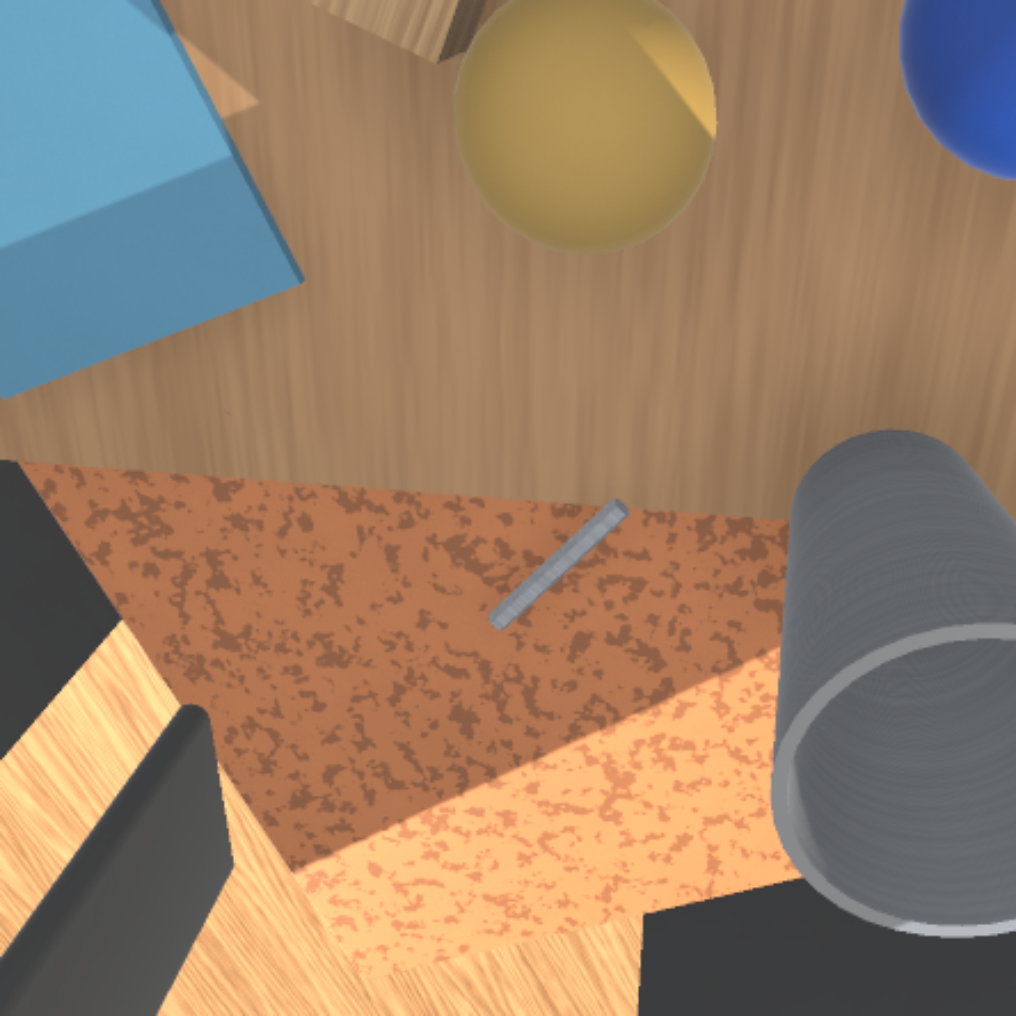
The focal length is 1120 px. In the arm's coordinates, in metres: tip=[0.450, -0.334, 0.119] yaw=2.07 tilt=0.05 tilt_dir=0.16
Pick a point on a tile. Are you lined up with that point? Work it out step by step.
Tile: at (46, 159)
Going straight down, the gripper lands at: (685, 318)
Error right in the image ≈ -0.149 m
Error up in the image ≈ 0.034 m
Image right, in the arm's axes = (cos(yaw), sin(yaw)) = (cos(2.07), sin(2.07)) = (-0.479, 0.878)
Image up, in the arm's axes = (-sin(yaw), cos(yaw)) = (-0.878, -0.479)
Move = error right × image right + error up × image up = -0.149 × (-0.479, 0.878) + 0.034 × (-0.878, -0.479) = (0.042, -0.147) m
New position = tip + move = (0.450, -0.334) + (0.042, -0.147) = (0.492, -0.481) m
Distance to move = √(0.042² + (-0.147)²) = 0.153 m
Lined up (within 0.02 m)? 0.153 ≥ 0.02, so no
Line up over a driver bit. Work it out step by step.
Driver bit: at (559, 564)
Going straight down, the gripper lands at: (685, 318)
Error right in the image ≈ -0.032 m
Error up in the image ≈ -0.068 m
Image right, in the arm's axes = (cos(yaw), sin(yaw)) = (cos(2.07), sin(2.07)) = (-0.479, 0.878)
Image up, in the arm's axes = (-sin(yaw), cos(yaw)) = (-0.878, -0.479)
Move = error right × image right + error up × image up = -0.032 × (-0.479, 0.878) + (-0.068) × (-0.878, -0.479) = (0.075, 0.004) m
New position = tip + move = (0.450, -0.334) + (0.075, 0.004) = (0.525, -0.330) m
Distance to move = √(0.075² + 0.004²) = 0.075 m
Lined up to begin with (within 0.02 m)? 0.075 ≥ 0.02, so no
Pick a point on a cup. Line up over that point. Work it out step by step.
Cup: at (953, 731)
Going straight down, the gripper lands at: (685, 318)
Error right in the image ≈ 0.064 m
Error up in the image ≈ -0.078 m
Image right, in the arm's axes = (cos(yaw), sin(yaw)) = (cos(2.07), sin(2.07)) = (-0.479, 0.878)
Image up, in the arm's axes = (-sin(yaw), cos(yaw)) = (-0.878, -0.479)
Move = error right × image right + error up × image up = 0.064 × (-0.479, 0.878) + (-0.078) × (-0.878, -0.479) = (0.038, 0.094) m
New position = tip + move = (0.450, -0.334) + (0.038, 0.094) = (0.488, -0.240) m
Distance to move = √(0.038² + 0.094²) = 0.101 m
Lined up to begin with (within 0.02 m)? 0.101 ≥ 0.02, so no
